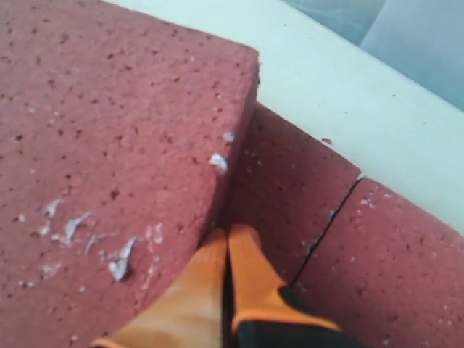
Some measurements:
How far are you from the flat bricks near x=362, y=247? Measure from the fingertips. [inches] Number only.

2.5

